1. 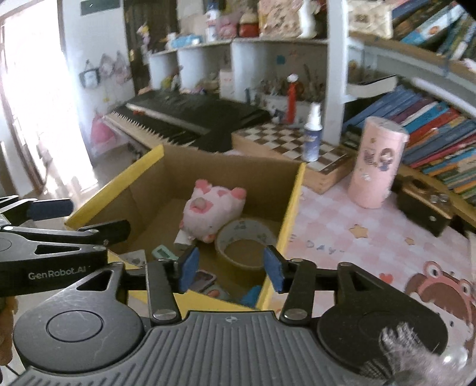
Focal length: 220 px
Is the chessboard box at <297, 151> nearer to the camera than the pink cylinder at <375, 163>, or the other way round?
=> The pink cylinder
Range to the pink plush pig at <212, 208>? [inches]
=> ~11.2 in
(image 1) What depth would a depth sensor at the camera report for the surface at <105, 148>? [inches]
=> ~88.7 in
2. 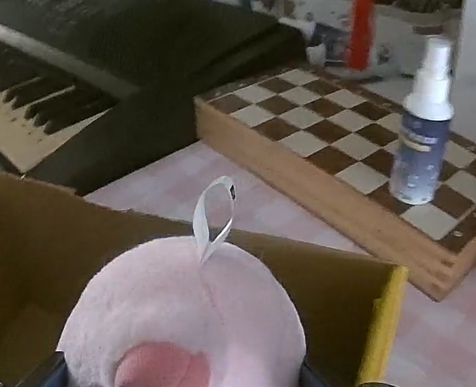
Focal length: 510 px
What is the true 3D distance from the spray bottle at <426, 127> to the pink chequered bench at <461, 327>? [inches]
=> ~5.4 in
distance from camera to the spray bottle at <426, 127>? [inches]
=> ~12.4 in
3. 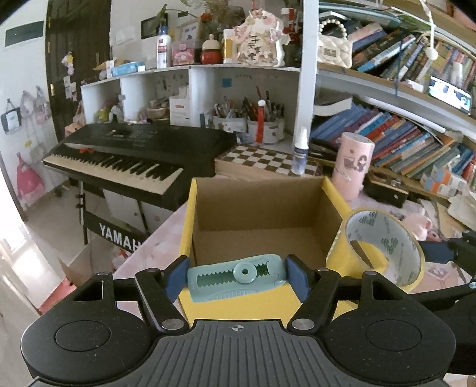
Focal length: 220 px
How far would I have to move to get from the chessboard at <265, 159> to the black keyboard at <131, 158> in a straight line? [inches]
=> ~17.3 in
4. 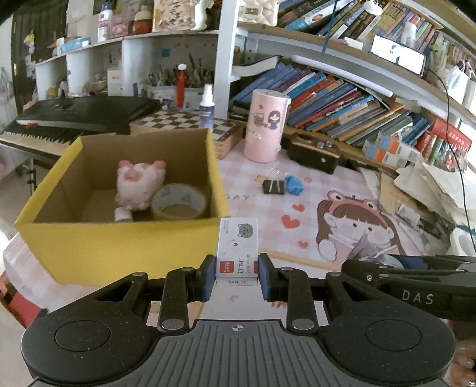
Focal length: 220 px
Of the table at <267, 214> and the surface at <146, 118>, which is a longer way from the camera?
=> The surface at <146, 118>
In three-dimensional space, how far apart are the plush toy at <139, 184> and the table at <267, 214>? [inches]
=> ~8.5 in
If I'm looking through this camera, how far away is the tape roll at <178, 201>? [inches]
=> ~14.3 in
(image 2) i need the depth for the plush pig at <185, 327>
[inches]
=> ~4.2 in
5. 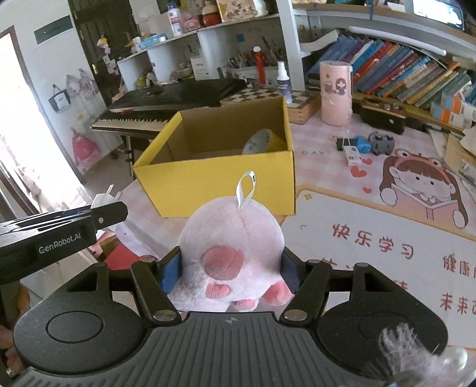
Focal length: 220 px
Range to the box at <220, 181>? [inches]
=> ~12.1 in
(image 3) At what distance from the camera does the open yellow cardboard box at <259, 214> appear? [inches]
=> ~16.1 in
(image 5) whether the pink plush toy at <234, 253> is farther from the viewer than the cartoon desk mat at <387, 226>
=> No
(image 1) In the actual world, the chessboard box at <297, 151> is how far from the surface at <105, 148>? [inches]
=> ~96.1 in
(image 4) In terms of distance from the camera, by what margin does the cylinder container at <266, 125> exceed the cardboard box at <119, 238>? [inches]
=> ~10.9 in
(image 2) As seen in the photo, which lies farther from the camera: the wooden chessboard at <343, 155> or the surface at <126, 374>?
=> The wooden chessboard at <343, 155>
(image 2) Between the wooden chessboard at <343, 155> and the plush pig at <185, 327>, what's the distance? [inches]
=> ~12.5 in
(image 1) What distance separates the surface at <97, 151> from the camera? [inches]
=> ~87.1 in
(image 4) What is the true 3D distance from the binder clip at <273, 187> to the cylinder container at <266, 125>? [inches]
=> ~5.6 in
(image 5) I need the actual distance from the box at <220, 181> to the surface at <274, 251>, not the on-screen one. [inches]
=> ~8.1 in
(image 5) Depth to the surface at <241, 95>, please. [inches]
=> ~26.2 in
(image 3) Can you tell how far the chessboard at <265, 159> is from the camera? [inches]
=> ~23.7 in
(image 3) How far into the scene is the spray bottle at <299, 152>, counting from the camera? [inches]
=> ~19.7 in
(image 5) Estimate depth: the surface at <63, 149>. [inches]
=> ~76.3 in
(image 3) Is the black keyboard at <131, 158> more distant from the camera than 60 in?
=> No
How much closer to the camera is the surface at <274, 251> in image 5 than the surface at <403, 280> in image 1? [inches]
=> 5.0 in
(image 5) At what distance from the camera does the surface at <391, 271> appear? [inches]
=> ~8.9 in
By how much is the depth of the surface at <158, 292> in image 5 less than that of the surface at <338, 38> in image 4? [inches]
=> 14.5 in
